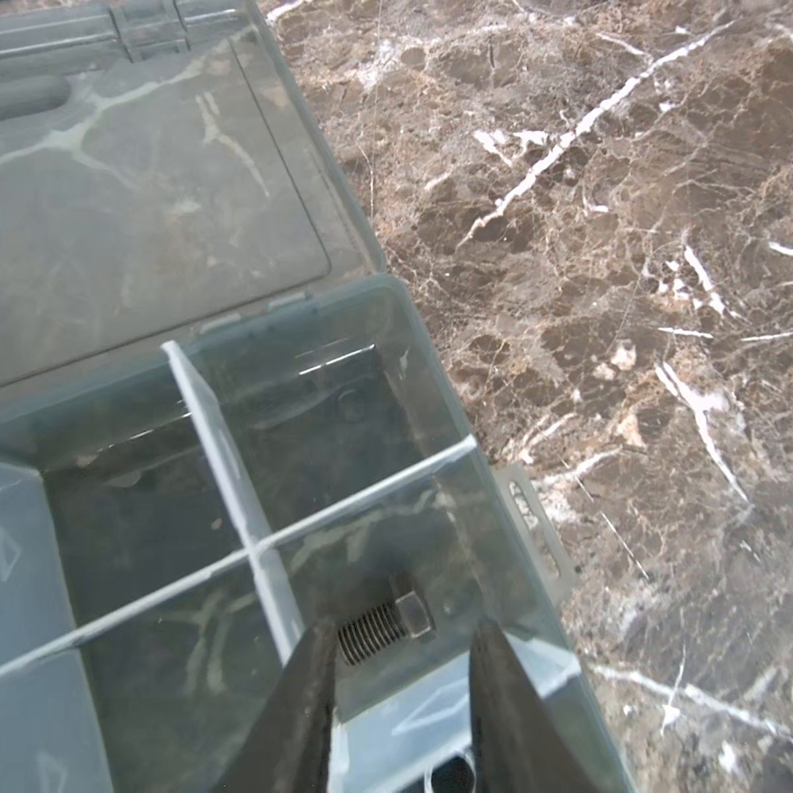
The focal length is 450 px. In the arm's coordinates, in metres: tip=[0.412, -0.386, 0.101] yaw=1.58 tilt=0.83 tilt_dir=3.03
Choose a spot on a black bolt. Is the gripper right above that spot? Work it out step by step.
Black bolt: pixel (414, 613)
Spot straight below the gripper: (370, 617)
Offset right in the image ≈ 0.017 m
Offset up in the image ≈ 0.001 m
Image right, in the arm's axes = (cos(yaw), sin(yaw)) = (cos(1.58), sin(1.58)) = (-0.009, 1.000)
Image up, in the arm's axes = (-sin(yaw), cos(yaw)) = (-1.000, -0.009)
Move = offset right · image right + offset up · image up = 0.017 · (-0.009, 1.000) + 0.001 · (-1.000, -0.009) = (-0.001, 0.017) m
Goal = tip + move = (0.412, -0.386) + (-0.001, 0.017) = (0.411, -0.369) m
Length of the move = √((-0.001)² + 0.017²) = 0.017 m
Lined up (within 0.02 m)? 0.017 < 0.02, so yes
